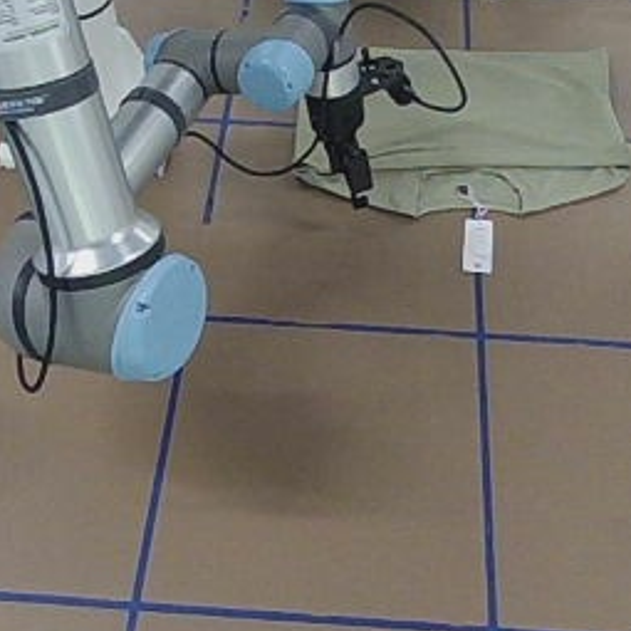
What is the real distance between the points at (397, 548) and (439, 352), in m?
0.286
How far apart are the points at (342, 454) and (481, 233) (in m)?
0.420
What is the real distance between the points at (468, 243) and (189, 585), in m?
0.628
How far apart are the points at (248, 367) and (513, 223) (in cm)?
46.2
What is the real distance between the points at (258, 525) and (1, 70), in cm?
59.5
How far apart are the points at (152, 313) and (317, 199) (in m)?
0.643
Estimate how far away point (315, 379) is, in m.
1.193
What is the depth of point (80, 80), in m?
0.707
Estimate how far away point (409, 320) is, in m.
1.253
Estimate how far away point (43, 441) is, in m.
1.140
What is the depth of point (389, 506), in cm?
109.1
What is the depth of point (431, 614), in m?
1.016
